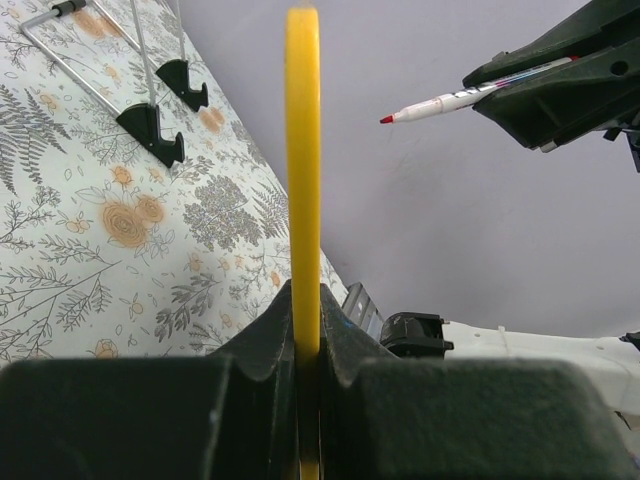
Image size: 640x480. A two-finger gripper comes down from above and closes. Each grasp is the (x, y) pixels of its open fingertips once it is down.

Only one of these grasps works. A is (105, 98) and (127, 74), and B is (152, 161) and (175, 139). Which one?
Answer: B

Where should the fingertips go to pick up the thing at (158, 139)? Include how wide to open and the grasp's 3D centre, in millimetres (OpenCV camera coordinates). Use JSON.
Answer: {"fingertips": [[142, 147], [163, 130]], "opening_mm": 55, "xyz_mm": [-168, -111, 412]}

